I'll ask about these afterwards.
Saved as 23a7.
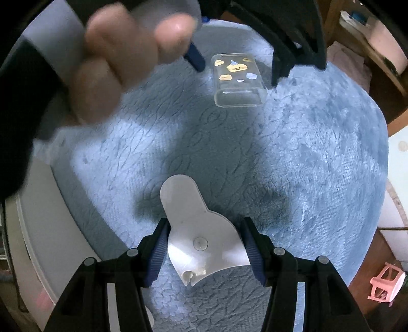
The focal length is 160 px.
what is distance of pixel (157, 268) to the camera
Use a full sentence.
The distance between the camera and pixel (157, 268) comes out to 8.1 cm.
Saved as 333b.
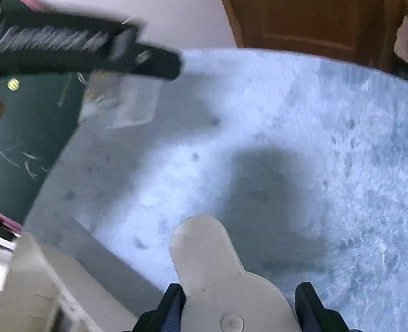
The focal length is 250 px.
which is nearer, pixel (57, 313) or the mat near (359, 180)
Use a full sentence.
In the comparison between pixel (57, 313) and the mat near (359, 180), the closer to the camera is the mat near (359, 180).
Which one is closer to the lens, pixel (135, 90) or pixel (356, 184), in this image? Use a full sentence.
When pixel (135, 90) and pixel (356, 184) are compared by distance to the camera, the closer is pixel (135, 90).
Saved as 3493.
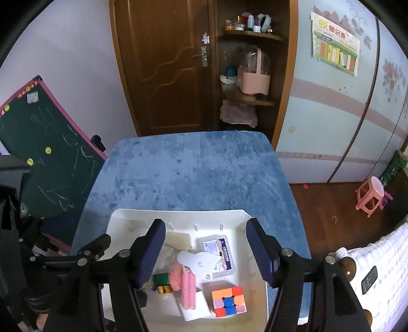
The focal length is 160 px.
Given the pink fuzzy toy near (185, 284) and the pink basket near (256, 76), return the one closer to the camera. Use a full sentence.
Of the pink basket near (256, 76) and the pink fuzzy toy near (185, 284), the one nearer the lens is the pink fuzzy toy.
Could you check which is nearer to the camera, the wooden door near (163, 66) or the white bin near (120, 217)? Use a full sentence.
Weighing the wooden door near (163, 66) against the white bin near (120, 217) for camera distance, the nearer is the white bin.
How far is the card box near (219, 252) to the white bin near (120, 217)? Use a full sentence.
The actual distance between the card box near (219, 252) and the white bin near (120, 217) is close to 23.4 cm.
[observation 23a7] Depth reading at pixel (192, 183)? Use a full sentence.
Measured from the camera, pixel (192, 183) is 12.9 cm away.
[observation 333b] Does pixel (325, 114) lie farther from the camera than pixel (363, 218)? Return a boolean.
true
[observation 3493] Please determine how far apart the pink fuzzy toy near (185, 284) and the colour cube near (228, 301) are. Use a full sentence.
The vector from the pink fuzzy toy near (185, 284) to the colour cube near (228, 301) has a length of 8.7 cm.
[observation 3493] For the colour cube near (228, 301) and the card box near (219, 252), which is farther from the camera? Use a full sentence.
Comparing how far the colour cube near (228, 301) and the card box near (219, 252) are from the camera, the farther is the card box.
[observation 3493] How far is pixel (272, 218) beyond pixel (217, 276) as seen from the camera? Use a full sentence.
Behind pixel (217, 276), at a greater camera distance, sits pixel (272, 218), by 10.6 cm.
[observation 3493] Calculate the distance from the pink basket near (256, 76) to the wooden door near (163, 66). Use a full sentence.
The wooden door near (163, 66) lies at a distance from the pink basket near (256, 76) of about 84.2 cm.
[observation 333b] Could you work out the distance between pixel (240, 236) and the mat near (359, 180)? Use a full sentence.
From pixel (240, 236) to the mat near (359, 180) it is 13.5 cm.
